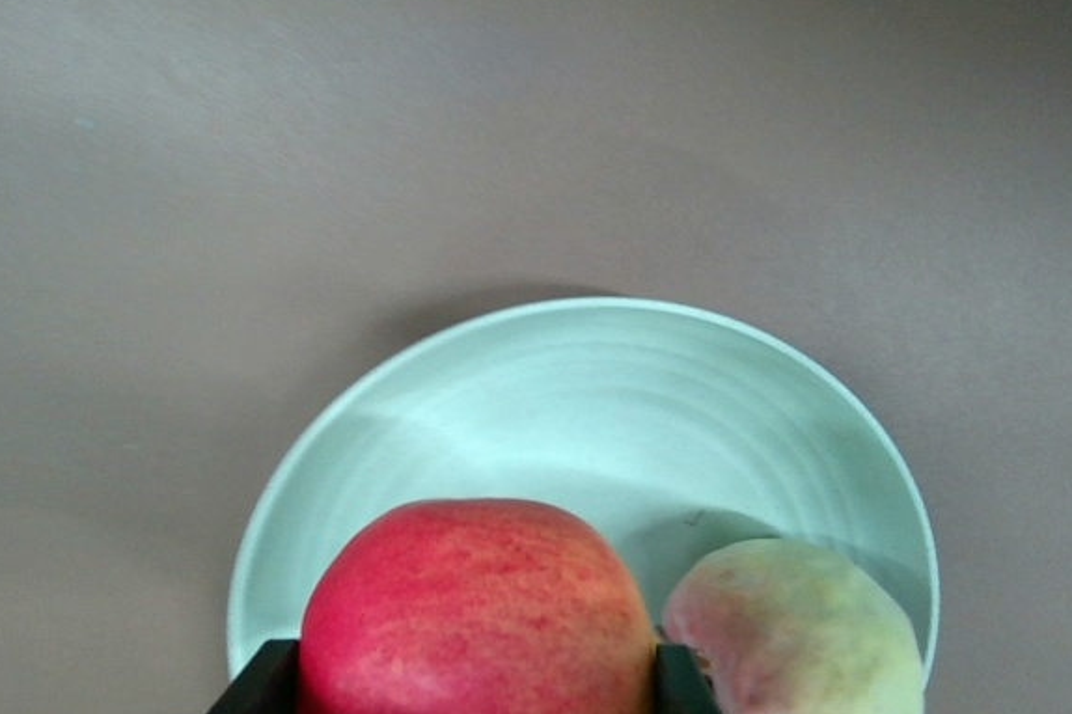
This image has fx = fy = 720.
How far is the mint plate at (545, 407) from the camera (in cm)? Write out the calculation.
True span ≈ 19.7 cm
Edges: (267, 486), (914, 484)
Span in the image = √((914 − 267)² + (486 − 484)²) = 647 px
Distance from the camera = focal length × true span / span in the image = 720 × 19.7 / 647 = 21.9 cm
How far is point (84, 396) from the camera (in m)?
0.227
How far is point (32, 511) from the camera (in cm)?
23.4
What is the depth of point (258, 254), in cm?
22.0
